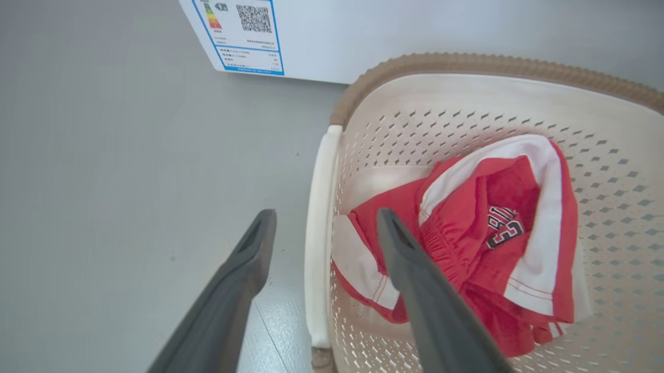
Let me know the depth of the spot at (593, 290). 9.1in
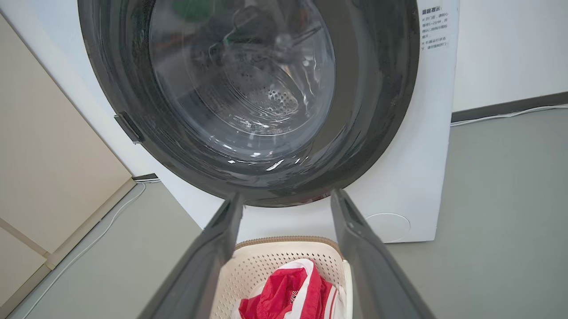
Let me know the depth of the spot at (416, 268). 18.5in
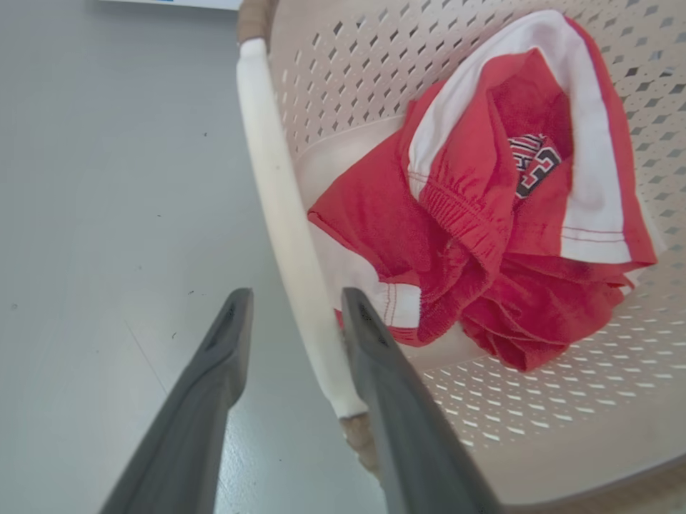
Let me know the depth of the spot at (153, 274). 9.1in
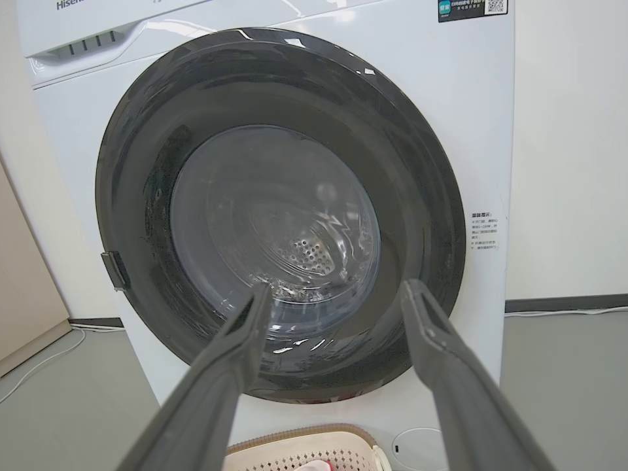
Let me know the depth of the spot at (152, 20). 13.2in
